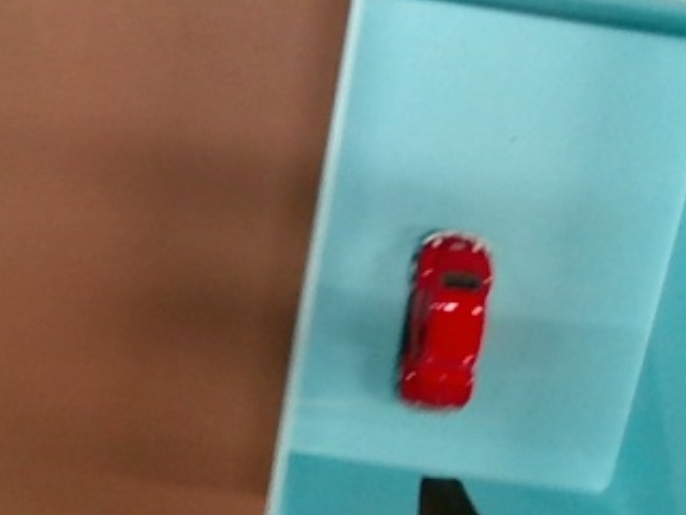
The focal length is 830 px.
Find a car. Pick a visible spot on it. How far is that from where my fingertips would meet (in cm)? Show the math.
Where the fingertips would meet: pixel (182, 498), depth ≈ 16.4 cm
Car: pixel (453, 267), depth ≈ 47.4 cm
Ahead = object depth - fingertip depth = 47.4 - 16.4 = 31.0 cm
Right of the fingertips ≈ 13.4 cm
Down from the fingertips ≈ -1.9 cm
Total distance = √(ahead² + right² + down²) = √(31.0² + 13.4² + (-1.9)²) = 33.8 cm
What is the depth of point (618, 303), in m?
0.514
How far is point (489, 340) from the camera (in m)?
0.520
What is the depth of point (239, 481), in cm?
54.3
